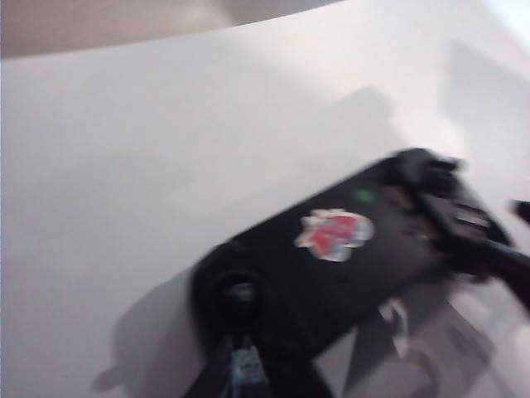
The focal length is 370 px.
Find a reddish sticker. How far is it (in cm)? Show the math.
Position in the image: (334, 231)
Endpoints: (304, 225), (362, 243)
Size in the image = sqrt((362 - 304)^2 + (243 - 225)^2) = 61 px
Real size: about 4.1 cm
Depth = focal length * real size / size in the image = 370 * 4.1 / 61 = 24.9 cm
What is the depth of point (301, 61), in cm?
33.6
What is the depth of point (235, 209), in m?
0.260
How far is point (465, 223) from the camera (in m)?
0.261
